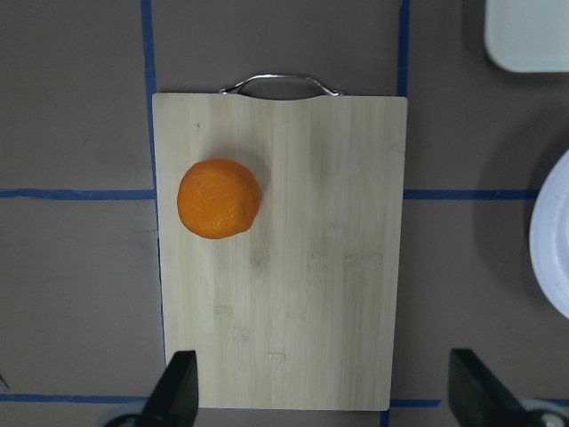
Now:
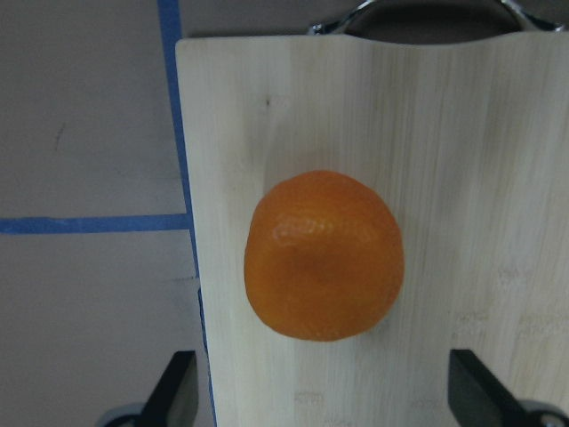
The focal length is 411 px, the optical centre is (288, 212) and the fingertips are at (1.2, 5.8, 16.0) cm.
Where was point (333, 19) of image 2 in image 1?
[231, 86]
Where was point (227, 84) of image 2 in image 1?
[177, 116]
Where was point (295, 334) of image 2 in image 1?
[200, 228]
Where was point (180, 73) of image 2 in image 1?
[154, 110]
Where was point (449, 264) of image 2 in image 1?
[300, 219]
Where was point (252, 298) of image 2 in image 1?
[180, 212]
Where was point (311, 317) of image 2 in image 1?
[207, 218]
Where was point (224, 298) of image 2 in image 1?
[173, 239]
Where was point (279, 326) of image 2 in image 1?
[192, 224]
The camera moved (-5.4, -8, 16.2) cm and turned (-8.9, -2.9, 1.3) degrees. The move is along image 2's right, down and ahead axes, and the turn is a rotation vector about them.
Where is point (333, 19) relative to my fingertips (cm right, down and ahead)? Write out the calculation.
In image 1: (231, 86)
Lens distortion: small
Corrected for the turn = (231, 86) rotated by (8.9, 2.9, -1.3) degrees = (245, 14)
Parallax in x = 245 − 333 = -88 px
Pixels from centre = 245 − 288 = -43 px
Depth = (focal length × move right − pixels from centre × move ahead) ÷ parallax = (411 × (-5.4) − (-43) × 16.2) ÷ (-88) = (-2219.4 − (-696.6)) ÷ (-88) = -1522.8 ÷ (-88) = 17.3 cm
Right of the camera = (x − centre x) × depth ÷ focal length = (333 − 288) × 17.3 ÷ 411 = 1.9 cm
Down from the camera = (y − centre y) × depth ÷ focal length = (19 − 212) × 17.3 ÷ 411 = -8.1 cm
Offset = (right, down, depth) − fingertips = (1.9, -8.1, 17.3) − (1.2, 5.8, 16.0) = (0.7, -13.9, 1.3) cm
Between the fingers? no
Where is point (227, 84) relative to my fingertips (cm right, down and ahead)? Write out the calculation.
In image 1: (177, 116)
Lens distortion: small
Corrected for the turn = (177, 116) rotated by (8.9, 2.9, -1.3) degrees = (191, 50)
Parallax in x = 191 − 227 = -36 px
Pixels from centre = 191 − 288 = -97 px
Depth = (focal length × move right − pixels from centre × move ahead) ÷ parallax = (411 × (-5.4) − (-97) × 16.2) ÷ (-36) = (-2219.4 − (-1571.4)) ÷ (-36) = -648 ÷ (-36) = 18.0 cm
Right of the camera = (x − centre x) × depth ÷ focal length = (227 − 288) × 18.0 ÷ 411 = -2.7 cm
Down from the camera = (y − centre y) × depth ÷ focal length = (84 − 212) × 18.0 ÷ 411 = -5.6 cm
Offset = (right, down, depth) − fingertips = (-2.7, -5.6, 18.0) − (1.2, 5.8, 16.0) = (-3.9, -11.4, 2.0) cm
Between the fingers? no
